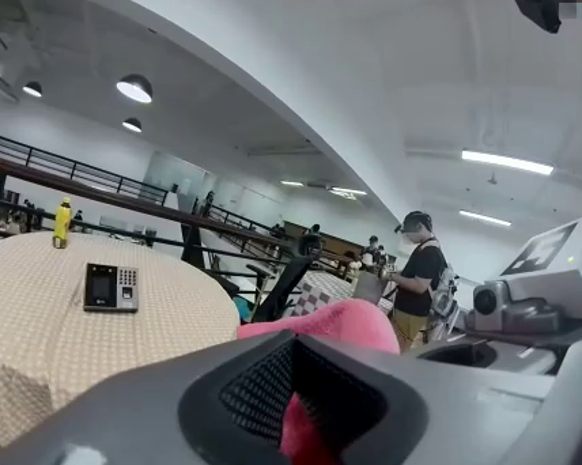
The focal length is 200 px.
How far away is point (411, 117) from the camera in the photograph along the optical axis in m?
3.053

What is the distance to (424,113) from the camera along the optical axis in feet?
9.219

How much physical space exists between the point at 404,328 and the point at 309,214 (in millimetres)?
6407

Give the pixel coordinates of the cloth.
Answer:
(318, 326)

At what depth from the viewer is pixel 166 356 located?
0.430m

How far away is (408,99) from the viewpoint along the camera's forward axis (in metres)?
2.683

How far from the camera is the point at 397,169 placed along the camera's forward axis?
410.2cm

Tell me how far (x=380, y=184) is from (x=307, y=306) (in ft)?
9.416

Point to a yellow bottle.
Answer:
(63, 223)

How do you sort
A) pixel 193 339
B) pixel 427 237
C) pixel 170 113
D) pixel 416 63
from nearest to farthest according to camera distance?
pixel 193 339, pixel 427 237, pixel 416 63, pixel 170 113

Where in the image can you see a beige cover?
(36, 324)

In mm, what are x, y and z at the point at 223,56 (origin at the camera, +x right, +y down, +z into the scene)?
(-526, -1370, 1244)

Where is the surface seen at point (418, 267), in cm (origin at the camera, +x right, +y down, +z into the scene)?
(101.8, 28.1, 147.0)

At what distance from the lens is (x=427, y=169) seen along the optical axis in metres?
4.324

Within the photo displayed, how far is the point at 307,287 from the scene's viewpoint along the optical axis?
5.780 feet

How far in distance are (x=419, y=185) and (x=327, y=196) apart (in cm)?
319.2

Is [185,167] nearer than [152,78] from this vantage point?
No

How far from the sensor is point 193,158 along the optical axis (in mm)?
6130

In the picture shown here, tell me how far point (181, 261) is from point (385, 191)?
385.5cm

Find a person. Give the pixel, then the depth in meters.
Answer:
(416, 272), 1.470 meters

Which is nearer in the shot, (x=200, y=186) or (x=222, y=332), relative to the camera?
(x=222, y=332)
